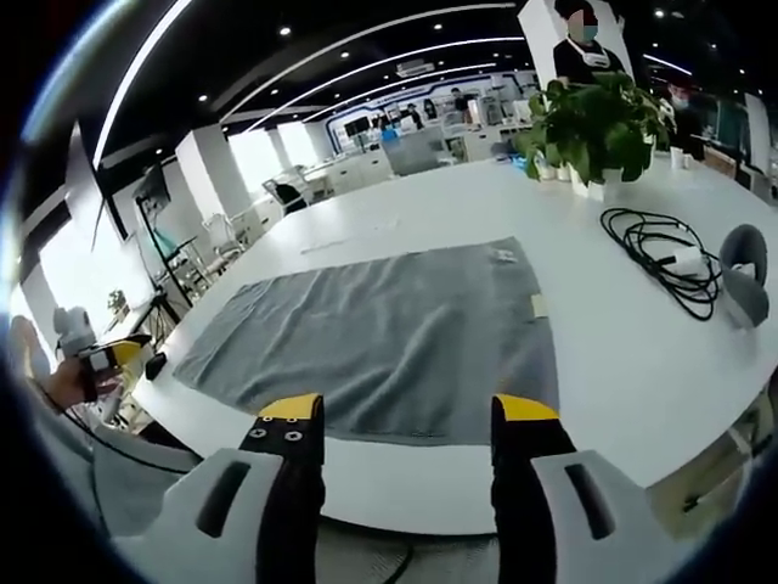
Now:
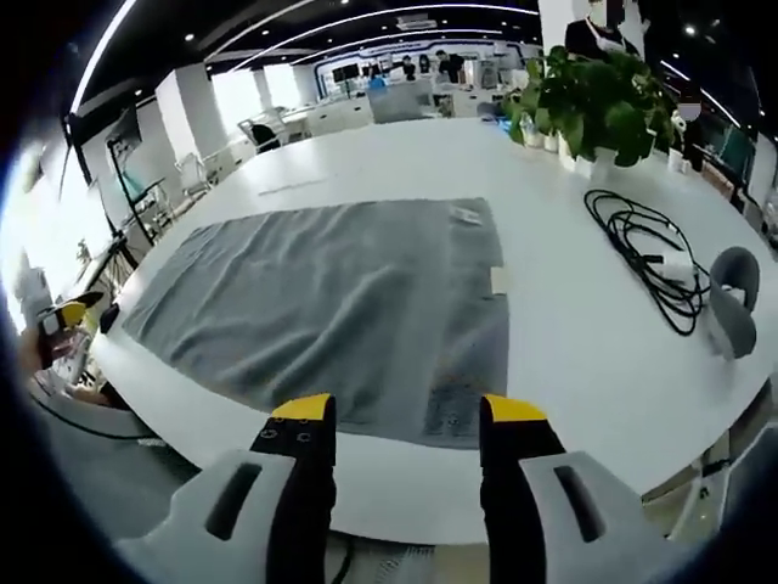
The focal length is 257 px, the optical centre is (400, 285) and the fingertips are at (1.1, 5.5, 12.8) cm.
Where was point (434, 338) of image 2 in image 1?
[490, 361]
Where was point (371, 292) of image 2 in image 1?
[434, 329]
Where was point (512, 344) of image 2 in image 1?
[558, 359]
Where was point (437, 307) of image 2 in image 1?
[488, 335]
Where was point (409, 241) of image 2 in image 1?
[457, 283]
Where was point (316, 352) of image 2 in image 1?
[393, 384]
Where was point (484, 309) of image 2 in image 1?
[530, 332]
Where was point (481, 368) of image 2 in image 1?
[533, 381]
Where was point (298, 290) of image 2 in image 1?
[362, 334]
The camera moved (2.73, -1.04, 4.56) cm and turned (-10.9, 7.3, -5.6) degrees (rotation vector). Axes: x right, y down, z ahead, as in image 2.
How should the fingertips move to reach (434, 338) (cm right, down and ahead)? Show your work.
Match in image 1: (490, 361)
Lens distortion: too large to triangulate
Depth ≈ 22.1 cm
Right of the camera ≈ 3.0 cm
Down from the camera ≈ 4.7 cm
From the fingertips = (right, down, depth) − fingertips = (3.0, 4.7, 22.1) − (1.1, 5.5, 12.8) = (1.9, -0.8, 9.3) cm
If I closed now, would that point be between the fingertips? no
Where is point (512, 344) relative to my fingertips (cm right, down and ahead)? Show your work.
Match in image 1: (558, 359)
Lens distortion: too large to triangulate
Depth ≈ 20.5 cm
Right of the camera ≈ 9.7 cm
Down from the camera ≈ 5.2 cm
From the fingertips = (right, down, depth) − fingertips = (9.7, 5.2, 20.5) − (1.1, 5.5, 12.8) = (8.6, -0.3, 7.7) cm
If I closed now, would that point be between the fingertips? no
